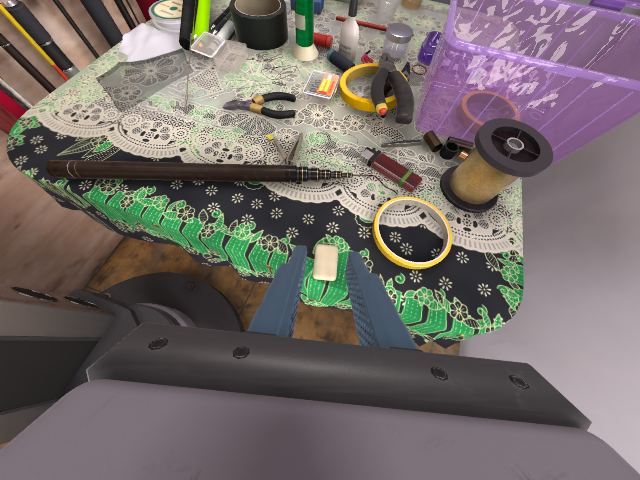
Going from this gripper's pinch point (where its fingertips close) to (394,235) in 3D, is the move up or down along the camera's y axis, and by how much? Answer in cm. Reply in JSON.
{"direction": "up", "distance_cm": 2.4}

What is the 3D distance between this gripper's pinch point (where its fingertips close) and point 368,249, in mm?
64

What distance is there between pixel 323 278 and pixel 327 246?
0.112 feet

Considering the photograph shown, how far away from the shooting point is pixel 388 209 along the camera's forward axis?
10.70 inches

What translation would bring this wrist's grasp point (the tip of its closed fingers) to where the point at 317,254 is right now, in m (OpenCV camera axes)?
(-0.008, -0.004, 0.028)

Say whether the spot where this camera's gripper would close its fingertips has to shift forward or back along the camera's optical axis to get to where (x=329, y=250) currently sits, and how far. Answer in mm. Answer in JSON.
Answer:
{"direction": "forward", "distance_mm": 30}

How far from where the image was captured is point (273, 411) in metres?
0.05

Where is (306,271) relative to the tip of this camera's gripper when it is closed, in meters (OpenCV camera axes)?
(-0.020, 0.014, 0.029)

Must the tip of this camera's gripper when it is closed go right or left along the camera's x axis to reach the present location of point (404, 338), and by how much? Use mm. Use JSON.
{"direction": "right", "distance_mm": 30}

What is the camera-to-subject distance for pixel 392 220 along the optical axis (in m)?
0.27

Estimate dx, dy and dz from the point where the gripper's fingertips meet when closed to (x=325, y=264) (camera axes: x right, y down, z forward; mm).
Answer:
(0, 6, 23)

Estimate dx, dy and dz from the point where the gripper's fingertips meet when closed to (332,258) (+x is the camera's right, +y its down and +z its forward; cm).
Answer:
(0.7, 0.0, 2.6)

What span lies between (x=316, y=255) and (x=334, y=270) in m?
0.02

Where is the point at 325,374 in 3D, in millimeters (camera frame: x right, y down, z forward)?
(2, 37, 63)

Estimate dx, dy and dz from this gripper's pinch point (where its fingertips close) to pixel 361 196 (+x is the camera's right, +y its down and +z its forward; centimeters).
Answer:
(4.5, -7.2, 7.0)

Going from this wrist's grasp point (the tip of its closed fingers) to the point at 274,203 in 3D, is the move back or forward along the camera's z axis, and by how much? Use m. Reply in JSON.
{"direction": "forward", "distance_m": 0.060}

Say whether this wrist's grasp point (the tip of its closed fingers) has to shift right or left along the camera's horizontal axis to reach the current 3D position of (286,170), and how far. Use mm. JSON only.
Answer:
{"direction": "left", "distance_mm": 44}

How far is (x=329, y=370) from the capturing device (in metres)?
0.06

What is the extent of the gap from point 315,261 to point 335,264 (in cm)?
2.1

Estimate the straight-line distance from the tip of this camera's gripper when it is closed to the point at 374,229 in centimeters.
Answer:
7.5
